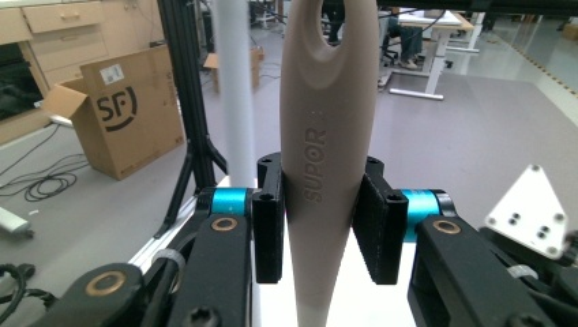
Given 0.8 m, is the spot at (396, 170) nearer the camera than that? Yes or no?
no
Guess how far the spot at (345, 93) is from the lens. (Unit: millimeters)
Looks like 74 mm.
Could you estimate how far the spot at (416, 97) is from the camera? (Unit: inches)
The depth is 112.0 in.
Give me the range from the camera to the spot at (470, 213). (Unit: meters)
Depth: 1.511 m.
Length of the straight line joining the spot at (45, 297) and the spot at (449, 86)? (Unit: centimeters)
I get 355.7 cm.
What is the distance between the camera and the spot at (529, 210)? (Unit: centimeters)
Approximately 27.5 cm.
